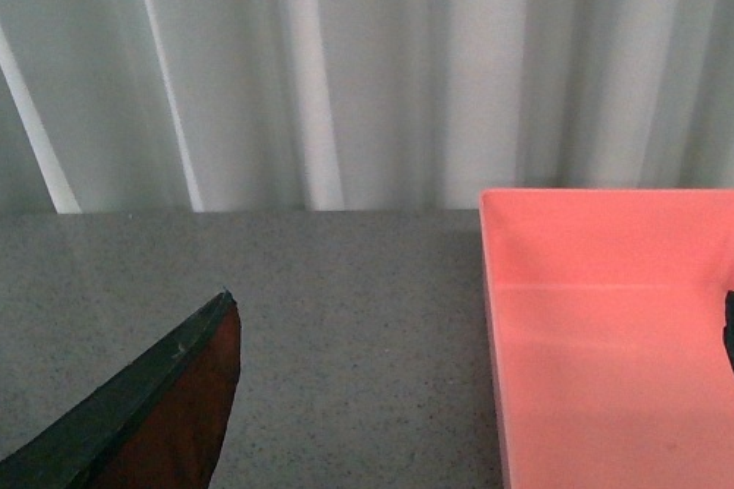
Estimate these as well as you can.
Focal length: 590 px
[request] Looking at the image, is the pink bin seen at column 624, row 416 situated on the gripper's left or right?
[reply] right
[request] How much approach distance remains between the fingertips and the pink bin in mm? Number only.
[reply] 205
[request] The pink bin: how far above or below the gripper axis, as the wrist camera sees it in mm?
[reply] down: 298
